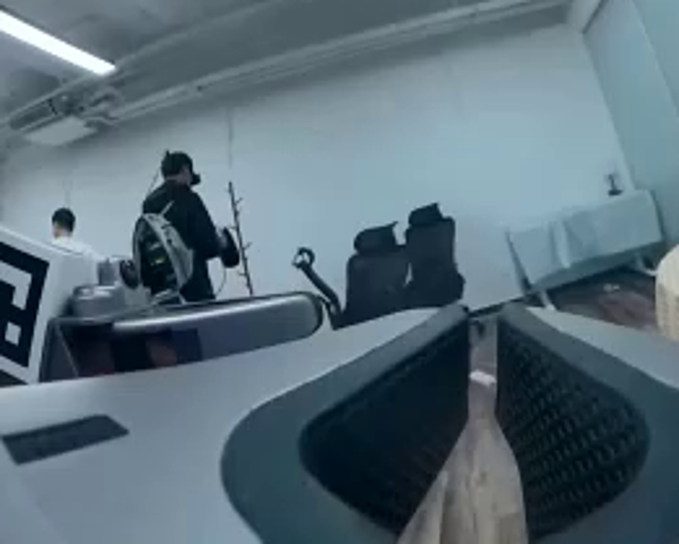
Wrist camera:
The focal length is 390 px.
Q: I'm wondering how far the surface at <529, 264> is from the surface at <277, 214>.
A: 2.45m
Q: Can you measure the surface at <487, 433> to the surface at <136, 167>?
A: 4.56m
Q: how much further is the surface at <394, 279> than the surface at <487, 433> from the cam
A: 0.33m
Q: Distance of the surface at <529, 264> from the lens?
A: 2.89m
Q: Checking: how far is the surface at <435, 136> from my camera right now?
A: 3.50m
Q: What is the true 3D distance from the surface at <435, 136> to the surface at <214, 76>?
A: 2.20m
Q: Tell me the distance from the camera to the surface at <214, 76>.
A: 3.59m
Q: What is the distance between the camera and the surface at <277, 214>?
A: 4.11m
